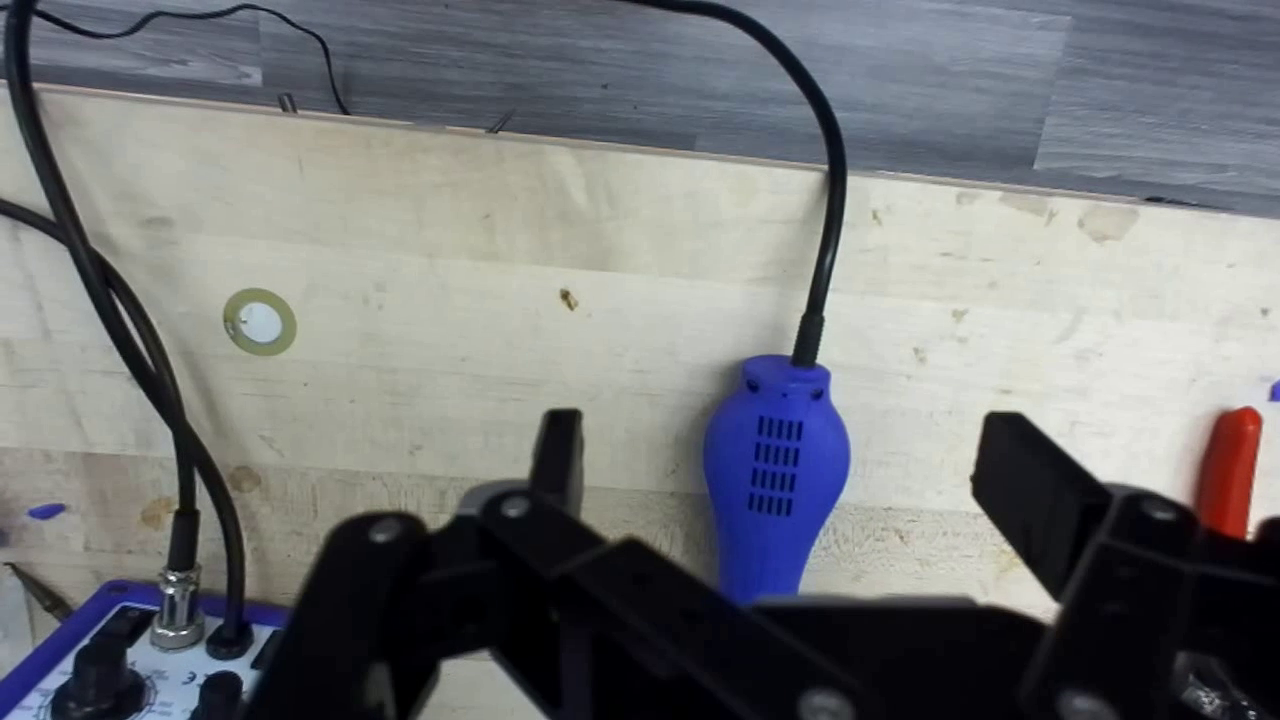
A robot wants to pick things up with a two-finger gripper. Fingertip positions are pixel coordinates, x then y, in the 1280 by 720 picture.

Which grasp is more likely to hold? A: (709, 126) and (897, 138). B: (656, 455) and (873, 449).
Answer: B

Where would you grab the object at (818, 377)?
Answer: [[661, 423], [866, 390]]

